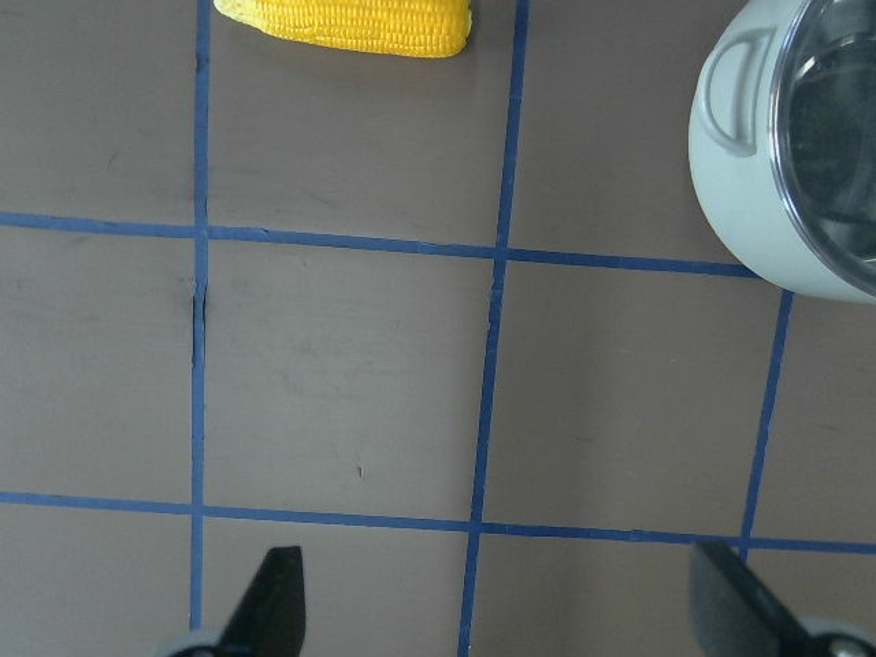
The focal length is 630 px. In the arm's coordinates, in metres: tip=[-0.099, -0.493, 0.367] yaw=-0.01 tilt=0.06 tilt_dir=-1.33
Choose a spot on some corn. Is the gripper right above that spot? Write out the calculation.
Corn: pixel (357, 21)
Where the gripper would land: (450, 330)
Error right in the image ~ -0.065 m
Error up in the image ~ 0.225 m
Image right, in the arm's axes = (cos(yaw), sin(yaw)) = (cos(-0.01), sin(-0.01)) = (1.000, -0.010)
Image up, in the arm's axes = (-sin(yaw), cos(yaw)) = (0.010, 1.000)
Move = error right * image right + error up * image up = -0.065 * (1.000, -0.010) + 0.225 * (0.010, 1.000) = (-0.063, 0.226) m
Target = tip + move = (-0.099, -0.493) + (-0.063, 0.226) = (-0.162, -0.267) m
Distance to move = sqrt((-0.063)**2 + 0.226**2) = 0.235 m
Lined up (within 0.02 m)? 0.235 >= 0.02, so no
